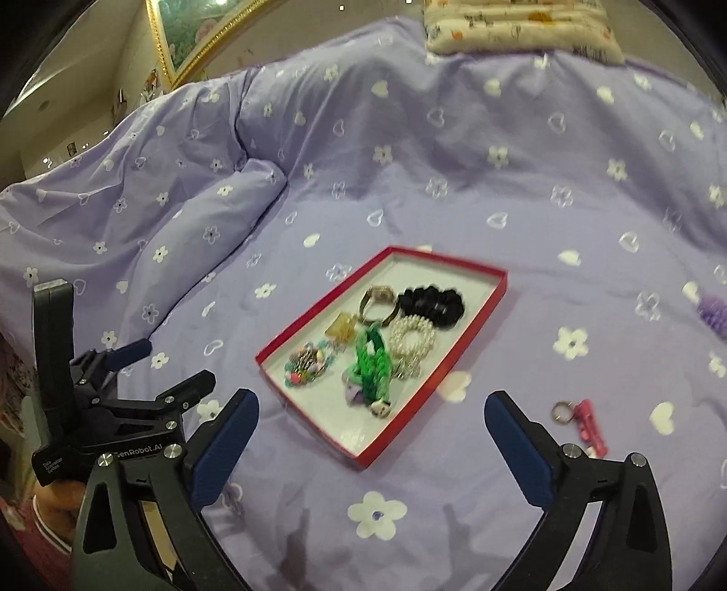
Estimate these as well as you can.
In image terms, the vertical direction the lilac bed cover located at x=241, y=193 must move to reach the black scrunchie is down.
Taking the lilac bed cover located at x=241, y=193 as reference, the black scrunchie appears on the right side in the photo.
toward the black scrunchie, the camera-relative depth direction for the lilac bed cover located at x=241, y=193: closer
